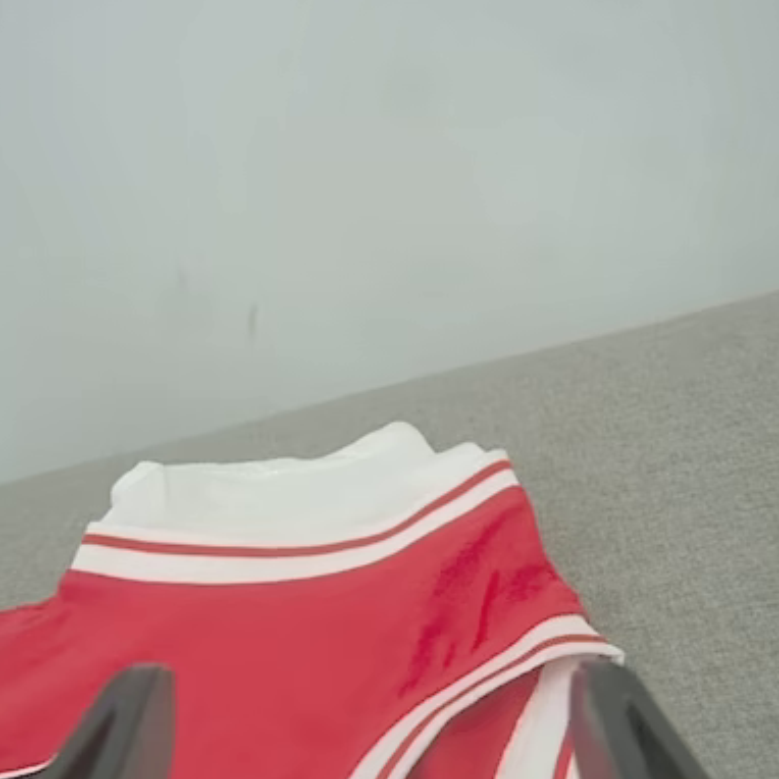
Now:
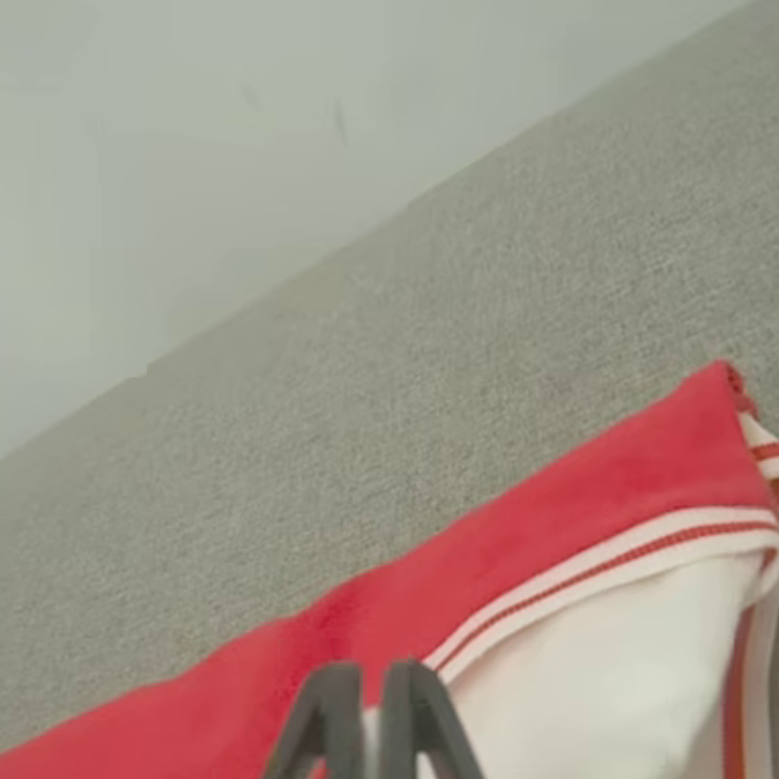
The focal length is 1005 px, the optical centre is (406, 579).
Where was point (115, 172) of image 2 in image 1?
[47, 309]
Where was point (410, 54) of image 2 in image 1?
[333, 295]
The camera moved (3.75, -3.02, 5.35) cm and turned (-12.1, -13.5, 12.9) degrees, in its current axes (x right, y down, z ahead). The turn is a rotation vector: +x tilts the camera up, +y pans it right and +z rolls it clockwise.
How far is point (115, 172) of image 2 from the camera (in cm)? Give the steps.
Match in image 1: (47, 309)
Lens distortion: small
Without the rotation = (47, 309) rotated by (12.1, 13.5, -12.9) degrees = (206, 155)
Shift in x = 206 - 115 = 91 px
Pixels from centre = 206 - 406 = -200 px
Depth = (focal length · move right - pixels from centre · move ahead) / shift = (1005 · 3.75 - (-200) · 5.35) / 91 = (3768.75 - (-1070)) / 91 = 4838.75 / 91 = 53.2 cm
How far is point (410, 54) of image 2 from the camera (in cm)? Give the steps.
Match in image 1: (333, 295)
Lens distortion: small
Without the rotation = (333, 295) rotated by (12.1, 13.5, -12.9) degrees = (481, 46)
Shift in x = 481 - 410 = 71 px
Pixels from centre = 481 - 406 = 75 px
Depth = (focal length · move right - pixels from centre · move ahead) / shift = (1005 · 3.75 - 75 · 5.35) / 71 = (3768.75 - 401.25) / 71 = 3367.5 / 71 = 47.4 cm
